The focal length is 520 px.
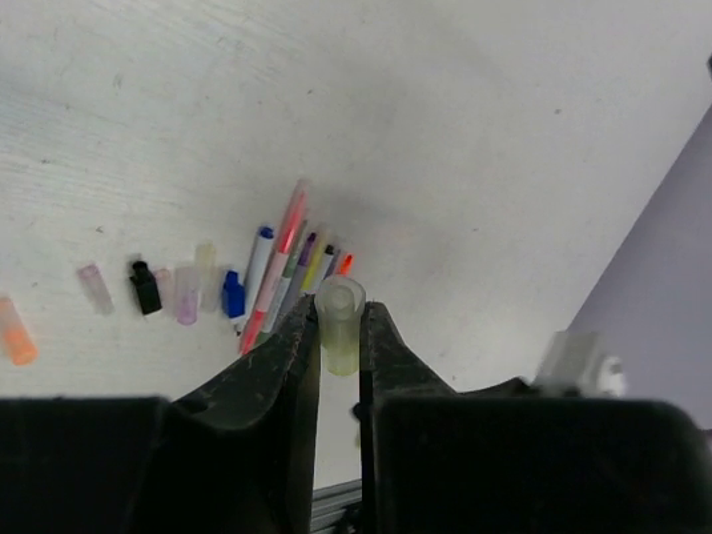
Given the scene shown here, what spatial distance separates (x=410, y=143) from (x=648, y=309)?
608mm

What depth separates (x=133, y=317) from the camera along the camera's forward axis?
1.077 ft

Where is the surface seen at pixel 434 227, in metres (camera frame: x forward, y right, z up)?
(0.477, 0.072, 0.037)

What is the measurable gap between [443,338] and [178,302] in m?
0.343

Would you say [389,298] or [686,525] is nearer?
[686,525]

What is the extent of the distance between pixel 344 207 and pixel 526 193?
0.249 m

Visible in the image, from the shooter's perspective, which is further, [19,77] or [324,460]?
[19,77]

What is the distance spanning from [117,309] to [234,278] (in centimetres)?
7.4

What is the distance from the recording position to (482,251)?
554 mm

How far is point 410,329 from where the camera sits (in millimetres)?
545

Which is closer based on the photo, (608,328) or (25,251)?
(25,251)

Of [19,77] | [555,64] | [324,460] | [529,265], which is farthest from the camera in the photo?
[529,265]

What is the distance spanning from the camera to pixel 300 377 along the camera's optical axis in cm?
9.2

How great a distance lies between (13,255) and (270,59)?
0.558 feet

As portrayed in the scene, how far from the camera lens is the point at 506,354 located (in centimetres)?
74.5

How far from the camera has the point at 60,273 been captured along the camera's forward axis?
0.933 ft

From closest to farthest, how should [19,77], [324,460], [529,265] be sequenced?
1. [324,460]
2. [19,77]
3. [529,265]

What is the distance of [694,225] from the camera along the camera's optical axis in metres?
0.784

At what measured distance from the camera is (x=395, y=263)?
0.470 metres

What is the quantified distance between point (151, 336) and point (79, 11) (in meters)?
0.198

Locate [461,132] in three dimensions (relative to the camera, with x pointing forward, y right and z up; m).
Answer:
(0.431, 0.088, 0.112)

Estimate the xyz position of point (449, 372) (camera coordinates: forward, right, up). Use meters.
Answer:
(0.658, 0.117, -0.132)

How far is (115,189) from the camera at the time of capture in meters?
0.278
